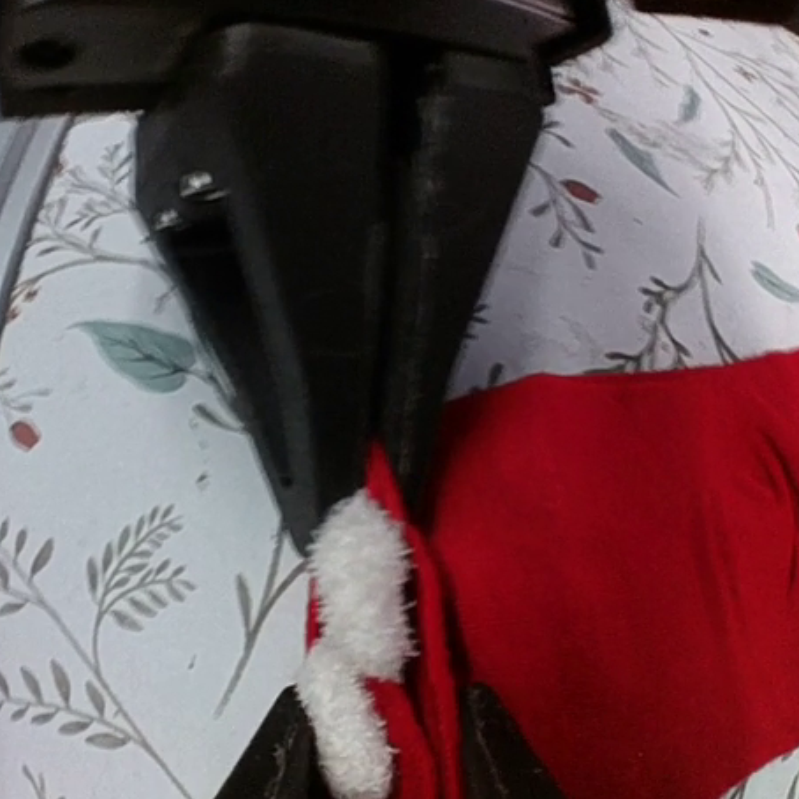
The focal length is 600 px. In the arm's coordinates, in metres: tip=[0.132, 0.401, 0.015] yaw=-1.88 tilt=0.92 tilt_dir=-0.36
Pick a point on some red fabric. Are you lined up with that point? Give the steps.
Red fabric: pixel (681, 555)
Going straight down, the gripper lands at: (383, 706)
Offset right in the image ≈ 0.055 m
Offset up in the image ≈ 0.023 m
Image right, in the arm's axes = (cos(yaw), sin(yaw)) = (cos(-1.88), sin(-1.88)) = (-0.304, -0.953)
Image up, in the arm's axes = (-sin(yaw), cos(yaw)) = (0.953, -0.304)
Move = offset right × image right + offset up × image up = 0.055 × (-0.304, -0.953) + 0.023 × (0.953, -0.304) = (0.005, -0.059) m
New position = tip + move = (0.132, 0.401) + (0.005, -0.059) = (0.137, 0.342) m
Length of the move = √(0.005² + (-0.059)²) = 0.059 m
Lined up (within 0.02 m)? 0.059 ≥ 0.02, so no
